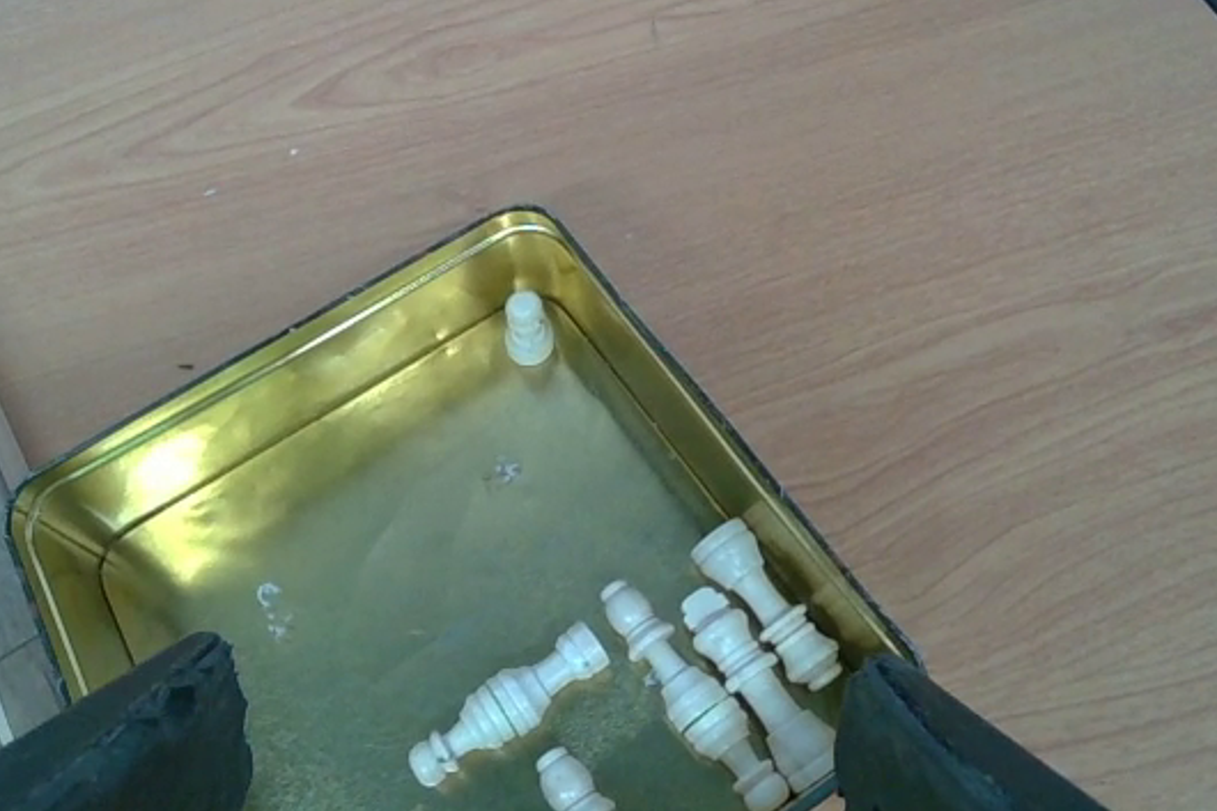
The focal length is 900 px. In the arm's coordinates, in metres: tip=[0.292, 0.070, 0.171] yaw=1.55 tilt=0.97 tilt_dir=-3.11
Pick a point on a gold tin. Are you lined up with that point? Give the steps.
Gold tin: at (274, 410)
Spot straight below the gripper: (599, 782)
Gap right in the picture ≈ -0.094 m
Gap up in the picture ≈ 0.103 m
Picture right, in the arm's axes = (cos(yaw), sin(yaw)) = (cos(1.55), sin(1.55)) = (0.021, 1.000)
Picture up, in the arm's axes = (-sin(yaw), cos(yaw)) = (-1.000, 0.021)
Move = gap right · picture right + gap up · picture up = -0.094 · (0.021, 1.000) + 0.103 · (-1.000, 0.021) = (-0.105, -0.092) m
Target = tip + move = (0.292, 0.070) + (-0.105, -0.092) = (0.187, -0.022) m
Length of the move = √((-0.105)² + (-0.092)²) = 0.140 m
Lined up (within 0.02 m)? 0.140 ≥ 0.02, so no
